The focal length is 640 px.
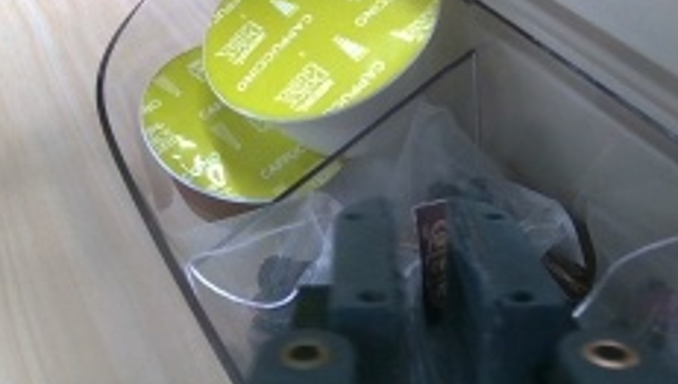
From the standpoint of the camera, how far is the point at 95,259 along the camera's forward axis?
0.879 ft

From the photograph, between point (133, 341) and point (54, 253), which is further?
point (54, 253)

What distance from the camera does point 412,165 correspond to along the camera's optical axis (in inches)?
4.41

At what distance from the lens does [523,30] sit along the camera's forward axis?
0.398 ft

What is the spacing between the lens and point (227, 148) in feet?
0.505

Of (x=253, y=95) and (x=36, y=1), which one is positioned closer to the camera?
(x=253, y=95)

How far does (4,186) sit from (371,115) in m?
0.244

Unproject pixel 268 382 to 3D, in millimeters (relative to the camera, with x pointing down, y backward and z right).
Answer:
(19, -64, -7)

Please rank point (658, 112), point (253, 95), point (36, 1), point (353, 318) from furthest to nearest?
point (36, 1)
point (253, 95)
point (658, 112)
point (353, 318)

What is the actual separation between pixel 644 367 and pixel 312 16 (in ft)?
0.324

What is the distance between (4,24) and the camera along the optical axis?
0.394 m

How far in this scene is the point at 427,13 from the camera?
12.8 cm

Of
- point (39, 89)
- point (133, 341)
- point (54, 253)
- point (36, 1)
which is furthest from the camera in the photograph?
point (36, 1)

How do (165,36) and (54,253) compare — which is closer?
(54,253)

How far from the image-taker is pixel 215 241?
13.0 centimetres

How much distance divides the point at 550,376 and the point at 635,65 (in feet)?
0.182

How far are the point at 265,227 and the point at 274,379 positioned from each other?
5.3 centimetres

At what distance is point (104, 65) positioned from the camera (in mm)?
347

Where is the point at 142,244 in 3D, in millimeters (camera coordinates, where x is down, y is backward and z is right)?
(22, -267, -81)

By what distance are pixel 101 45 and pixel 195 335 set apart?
201mm

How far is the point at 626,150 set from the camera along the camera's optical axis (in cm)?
11.4

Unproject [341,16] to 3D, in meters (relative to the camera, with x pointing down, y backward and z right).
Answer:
(-0.037, -0.134, 0.001)

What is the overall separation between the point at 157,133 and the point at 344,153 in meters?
0.052
